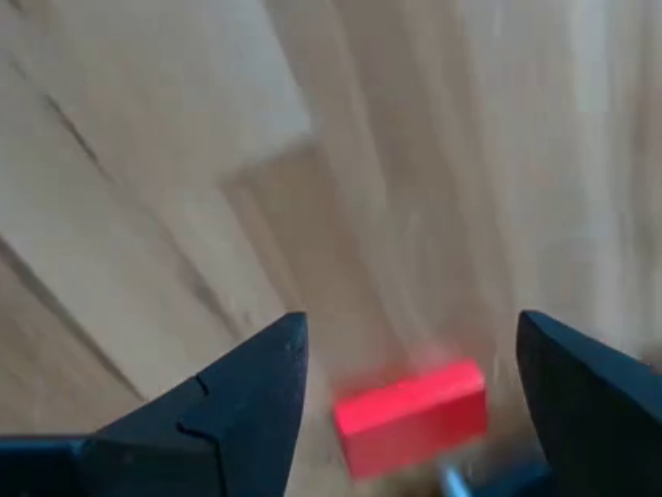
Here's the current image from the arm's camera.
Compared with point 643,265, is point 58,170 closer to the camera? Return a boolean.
true
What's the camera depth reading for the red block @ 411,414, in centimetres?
The depth is 19.4 cm.
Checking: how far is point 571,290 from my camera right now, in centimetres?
I'd estimate 21.0 cm.
